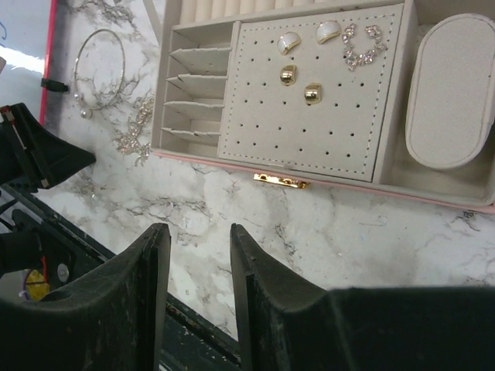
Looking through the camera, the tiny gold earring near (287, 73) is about 21 cm away.
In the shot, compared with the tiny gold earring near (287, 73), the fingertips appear lower.
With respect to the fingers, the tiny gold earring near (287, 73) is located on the right.
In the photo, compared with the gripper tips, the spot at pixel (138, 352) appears lower.
